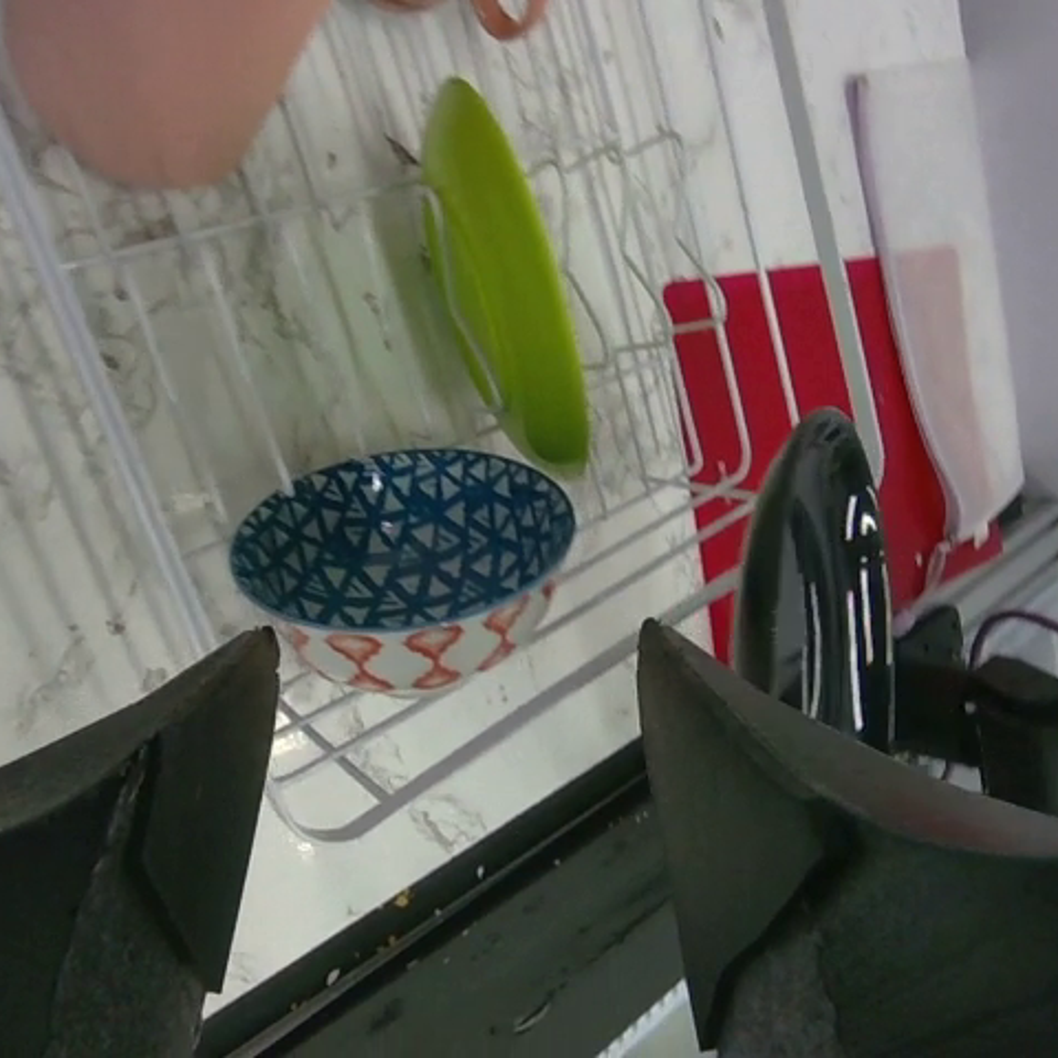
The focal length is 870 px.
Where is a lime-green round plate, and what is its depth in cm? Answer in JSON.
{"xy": [505, 263], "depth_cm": 26.1}
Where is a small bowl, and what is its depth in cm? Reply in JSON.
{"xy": [402, 565], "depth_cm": 34.6}
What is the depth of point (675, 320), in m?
0.474
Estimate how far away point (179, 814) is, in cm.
9.7
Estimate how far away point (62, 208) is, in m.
0.305
